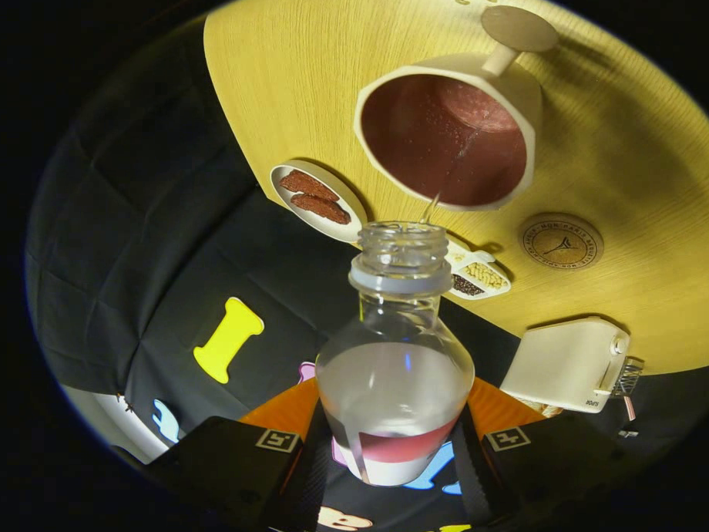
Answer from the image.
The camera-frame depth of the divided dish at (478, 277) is 0.38 m.
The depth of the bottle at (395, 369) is 0.08 m.
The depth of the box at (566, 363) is 0.26 m.
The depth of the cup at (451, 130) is 0.15 m.
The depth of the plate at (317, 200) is 0.44 m.
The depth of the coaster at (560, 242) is 0.21 m.
